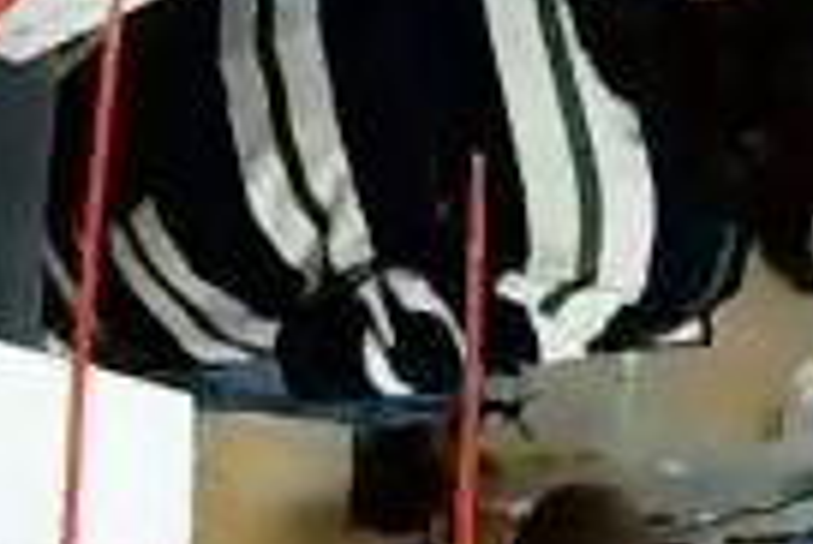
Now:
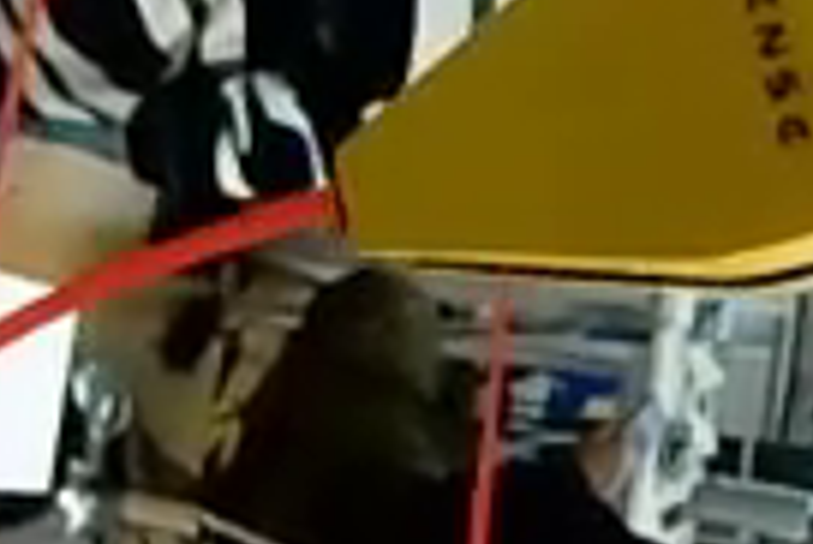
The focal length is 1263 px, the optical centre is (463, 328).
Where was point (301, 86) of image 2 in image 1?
[432, 271]
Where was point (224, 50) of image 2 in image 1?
[352, 255]
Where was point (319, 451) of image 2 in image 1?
out of view
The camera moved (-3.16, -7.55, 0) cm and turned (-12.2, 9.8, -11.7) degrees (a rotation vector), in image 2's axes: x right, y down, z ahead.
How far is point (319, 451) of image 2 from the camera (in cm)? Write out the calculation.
In image 1: out of view, so can't triangulate
Estimated depth ~ 142.0 cm
